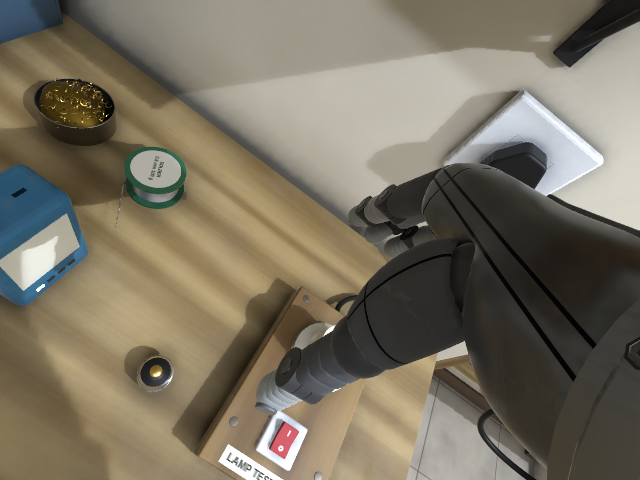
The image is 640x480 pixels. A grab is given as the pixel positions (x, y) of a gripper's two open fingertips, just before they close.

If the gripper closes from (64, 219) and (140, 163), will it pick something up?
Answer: No

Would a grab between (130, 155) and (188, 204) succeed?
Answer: Yes

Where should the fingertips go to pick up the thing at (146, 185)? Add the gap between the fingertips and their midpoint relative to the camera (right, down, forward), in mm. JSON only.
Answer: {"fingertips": [[112, 178], [194, 186]], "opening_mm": 75, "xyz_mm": [-167, -58, 337]}

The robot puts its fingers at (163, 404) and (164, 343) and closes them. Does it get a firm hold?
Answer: Yes

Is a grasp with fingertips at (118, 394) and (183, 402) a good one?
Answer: No

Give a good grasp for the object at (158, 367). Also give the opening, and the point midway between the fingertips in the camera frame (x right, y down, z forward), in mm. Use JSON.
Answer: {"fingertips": [[122, 374], [187, 374]], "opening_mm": 47, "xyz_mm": [-131, 108, 266]}

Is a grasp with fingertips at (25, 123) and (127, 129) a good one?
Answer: Yes

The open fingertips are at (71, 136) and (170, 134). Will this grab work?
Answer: No

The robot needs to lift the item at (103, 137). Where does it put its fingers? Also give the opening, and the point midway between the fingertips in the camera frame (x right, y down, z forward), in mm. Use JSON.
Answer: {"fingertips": [[23, 114], [128, 115]], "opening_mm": 86, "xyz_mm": [-242, -125, 333]}

